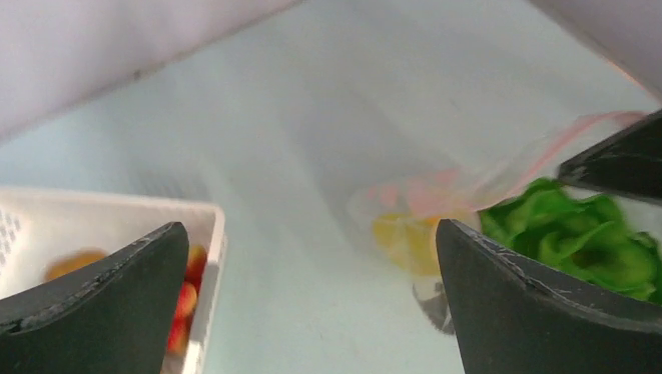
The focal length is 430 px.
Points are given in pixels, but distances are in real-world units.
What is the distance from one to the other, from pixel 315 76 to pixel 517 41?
32.7 cm

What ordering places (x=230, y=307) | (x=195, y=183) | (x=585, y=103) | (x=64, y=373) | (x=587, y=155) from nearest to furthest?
(x=64, y=373) < (x=587, y=155) < (x=230, y=307) < (x=195, y=183) < (x=585, y=103)

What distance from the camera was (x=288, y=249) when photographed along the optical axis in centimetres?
53.6

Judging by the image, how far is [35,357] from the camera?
2.68 inches

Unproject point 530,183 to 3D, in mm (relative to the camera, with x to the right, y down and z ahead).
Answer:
(122, -2, 267)

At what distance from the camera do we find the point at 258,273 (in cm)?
52.3

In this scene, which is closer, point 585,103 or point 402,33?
point 585,103

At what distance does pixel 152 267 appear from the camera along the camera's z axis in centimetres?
11.6

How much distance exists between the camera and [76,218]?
0.524 metres

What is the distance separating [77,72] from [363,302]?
0.515 m

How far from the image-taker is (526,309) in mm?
89

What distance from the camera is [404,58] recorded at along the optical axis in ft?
2.222

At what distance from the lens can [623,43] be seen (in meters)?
0.697

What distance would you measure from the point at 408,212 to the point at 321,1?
415 mm

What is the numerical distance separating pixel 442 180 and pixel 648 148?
34.4 centimetres

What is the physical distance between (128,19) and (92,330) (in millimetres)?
617

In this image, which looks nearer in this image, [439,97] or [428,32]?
[439,97]

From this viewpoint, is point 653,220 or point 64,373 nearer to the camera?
point 64,373

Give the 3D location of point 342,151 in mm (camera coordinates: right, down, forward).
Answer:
(15, -50, 600)

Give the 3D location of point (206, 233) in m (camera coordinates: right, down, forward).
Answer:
(-0.151, 0.056, 0.520)

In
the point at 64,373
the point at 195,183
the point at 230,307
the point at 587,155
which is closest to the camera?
the point at 64,373

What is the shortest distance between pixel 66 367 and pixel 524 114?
65.2cm

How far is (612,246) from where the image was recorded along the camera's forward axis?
0.263 metres
